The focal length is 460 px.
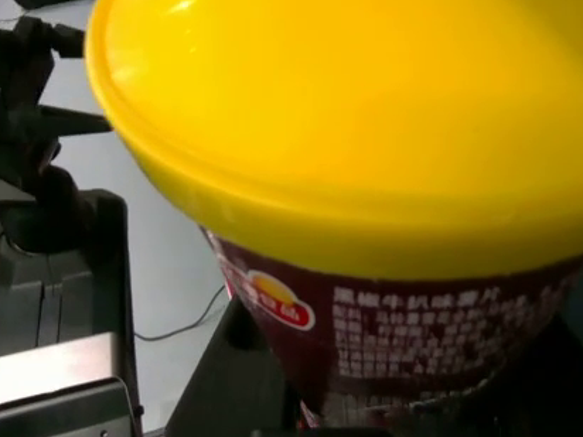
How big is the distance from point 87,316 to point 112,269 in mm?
59

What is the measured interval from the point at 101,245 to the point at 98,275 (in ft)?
0.130

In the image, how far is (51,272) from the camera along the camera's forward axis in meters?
0.533

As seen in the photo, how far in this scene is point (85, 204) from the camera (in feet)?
1.845

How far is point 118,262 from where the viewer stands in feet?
1.792

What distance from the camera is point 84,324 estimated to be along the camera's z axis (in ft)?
1.618

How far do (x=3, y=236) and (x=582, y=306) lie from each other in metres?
0.574

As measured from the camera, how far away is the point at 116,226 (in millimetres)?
574

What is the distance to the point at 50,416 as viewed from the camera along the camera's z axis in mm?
447

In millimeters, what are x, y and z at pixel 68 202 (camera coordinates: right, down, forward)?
(-236, -16, 524)

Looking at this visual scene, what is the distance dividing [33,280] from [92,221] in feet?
0.288

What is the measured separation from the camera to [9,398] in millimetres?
446

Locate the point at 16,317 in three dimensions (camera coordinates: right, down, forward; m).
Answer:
(-0.280, 0.102, 0.504)

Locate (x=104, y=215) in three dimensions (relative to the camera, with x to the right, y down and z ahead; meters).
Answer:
(-0.222, -0.003, 0.581)

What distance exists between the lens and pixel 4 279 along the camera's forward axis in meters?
0.533

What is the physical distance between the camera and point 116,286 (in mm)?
525
